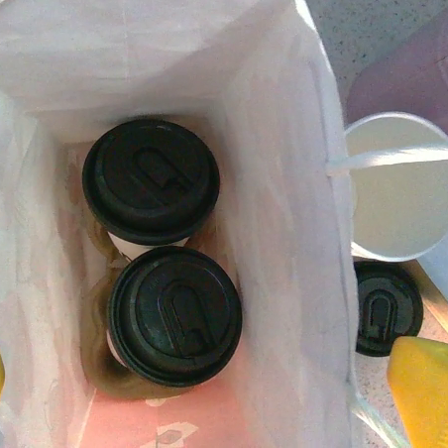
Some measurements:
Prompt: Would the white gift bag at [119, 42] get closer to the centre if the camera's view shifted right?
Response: No.

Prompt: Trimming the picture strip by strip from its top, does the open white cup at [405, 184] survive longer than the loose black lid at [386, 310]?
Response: No.

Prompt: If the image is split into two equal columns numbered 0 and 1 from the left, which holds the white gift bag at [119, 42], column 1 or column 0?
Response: Column 0.

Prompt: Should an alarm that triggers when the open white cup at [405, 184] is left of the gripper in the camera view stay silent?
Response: Yes.

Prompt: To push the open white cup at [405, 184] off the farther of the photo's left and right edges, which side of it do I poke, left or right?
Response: Right.

